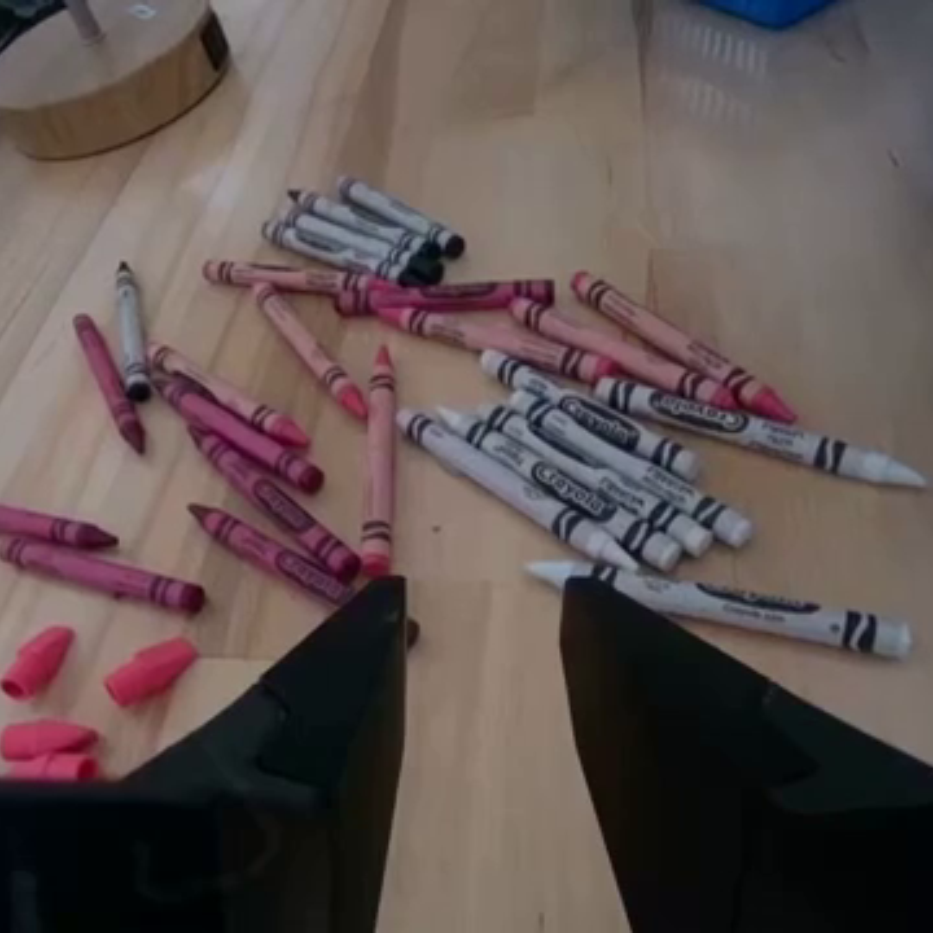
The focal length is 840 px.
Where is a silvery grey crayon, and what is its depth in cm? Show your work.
Pixel: (851, 631)
Opposite edges: (527, 565), (911, 642)
Apparent span = sqrt((911 - 527)^2 + (642 - 565)^2) = 392 px
True span ≈ 9.3 cm
Distance from the camera = focal length * true span / apparent span = 840 * 9.3 / 392 = 19.9 cm
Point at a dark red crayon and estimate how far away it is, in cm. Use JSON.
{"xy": [125, 581], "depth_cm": 25.6}
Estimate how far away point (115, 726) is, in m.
0.232
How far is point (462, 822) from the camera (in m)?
0.195
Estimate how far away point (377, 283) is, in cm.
31.7
